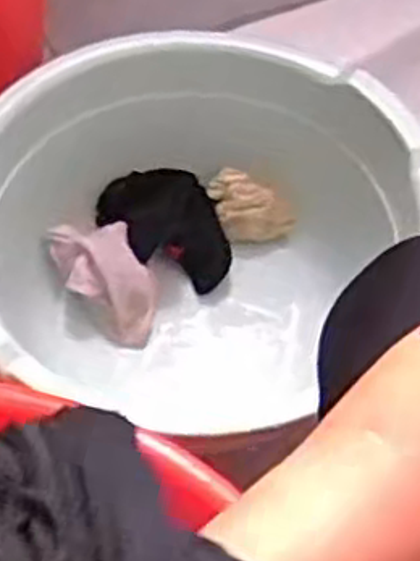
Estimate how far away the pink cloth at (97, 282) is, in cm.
87.4
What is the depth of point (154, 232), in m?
0.896
